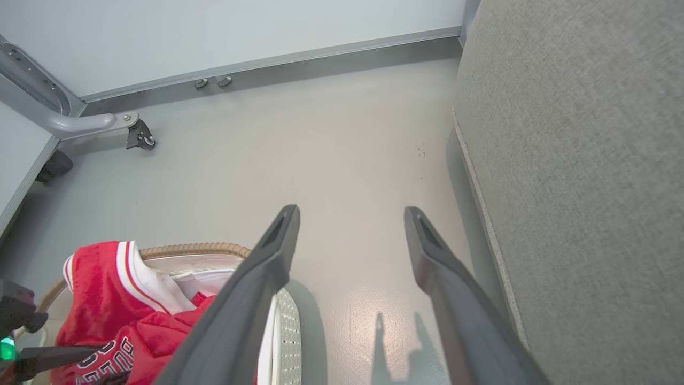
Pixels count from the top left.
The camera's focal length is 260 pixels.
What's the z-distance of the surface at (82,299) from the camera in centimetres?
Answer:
26.6 cm
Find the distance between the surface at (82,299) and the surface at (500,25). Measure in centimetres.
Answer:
48.9 cm
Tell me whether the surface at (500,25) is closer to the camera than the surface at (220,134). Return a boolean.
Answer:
true
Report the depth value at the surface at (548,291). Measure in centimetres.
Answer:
17.8 cm
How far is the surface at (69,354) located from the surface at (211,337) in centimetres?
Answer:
32.4 cm
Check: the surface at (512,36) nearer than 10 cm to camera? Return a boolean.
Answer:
false
